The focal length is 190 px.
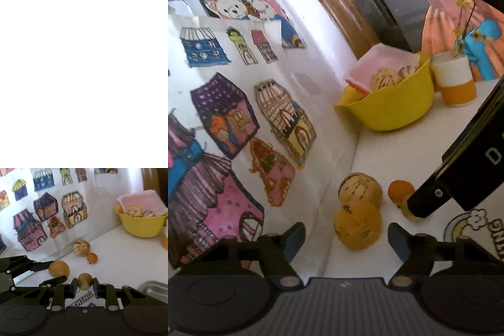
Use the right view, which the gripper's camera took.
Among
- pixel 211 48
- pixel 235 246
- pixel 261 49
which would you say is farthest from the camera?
pixel 261 49

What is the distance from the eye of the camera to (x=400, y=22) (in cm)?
49.9

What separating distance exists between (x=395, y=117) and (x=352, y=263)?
252 millimetres

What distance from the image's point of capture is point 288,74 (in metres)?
0.248

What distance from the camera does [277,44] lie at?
0.246m

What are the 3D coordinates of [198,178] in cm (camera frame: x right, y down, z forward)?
(-8.5, 0.6, 9.6)

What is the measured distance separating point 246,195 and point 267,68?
0.168m

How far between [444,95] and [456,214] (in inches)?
10.75

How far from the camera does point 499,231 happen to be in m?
0.108

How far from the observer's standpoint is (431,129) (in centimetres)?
29.2

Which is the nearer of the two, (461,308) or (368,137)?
(461,308)

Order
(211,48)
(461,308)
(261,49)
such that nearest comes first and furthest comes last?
1. (461,308)
2. (211,48)
3. (261,49)

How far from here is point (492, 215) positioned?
0.122 m

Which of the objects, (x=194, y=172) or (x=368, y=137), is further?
(x=368, y=137)

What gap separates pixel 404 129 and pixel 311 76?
199 millimetres

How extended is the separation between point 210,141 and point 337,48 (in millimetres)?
438

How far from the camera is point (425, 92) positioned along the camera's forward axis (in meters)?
0.296

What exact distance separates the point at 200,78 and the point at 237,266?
5.22 inches

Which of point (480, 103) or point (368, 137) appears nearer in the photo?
point (480, 103)

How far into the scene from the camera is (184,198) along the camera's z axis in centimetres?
8.5

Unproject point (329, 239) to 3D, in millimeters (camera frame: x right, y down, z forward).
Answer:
(-8, 79, 203)

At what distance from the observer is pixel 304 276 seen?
15.1 cm

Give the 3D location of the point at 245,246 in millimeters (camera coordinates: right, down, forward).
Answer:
(-48, 40, 86)
